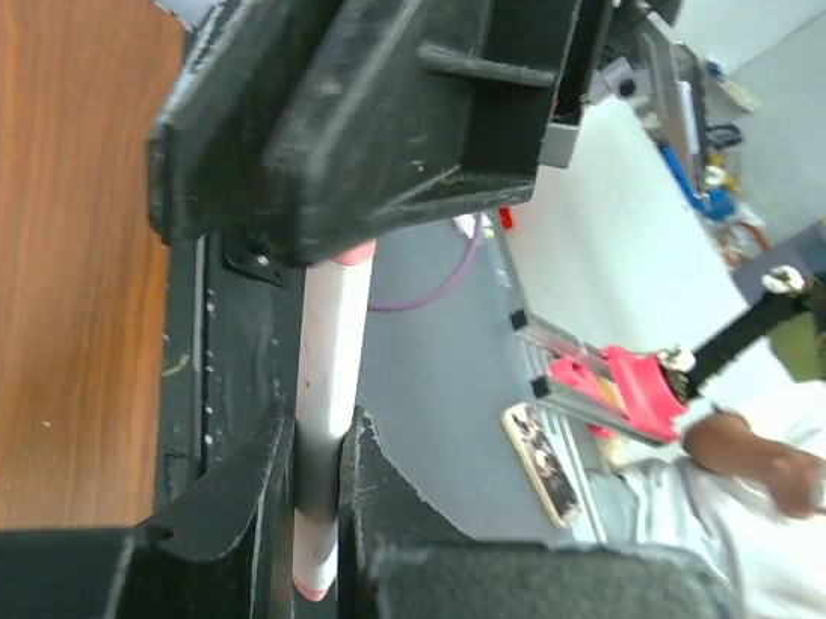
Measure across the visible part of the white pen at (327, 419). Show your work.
True span ≈ 1.1 cm
Edges: (296, 415), (350, 422)
Span in the image = √((350 − 296)² + (422 − 415)²) = 54 px
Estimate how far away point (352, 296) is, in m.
0.110
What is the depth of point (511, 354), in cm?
84.1
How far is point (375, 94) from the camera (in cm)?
6.8
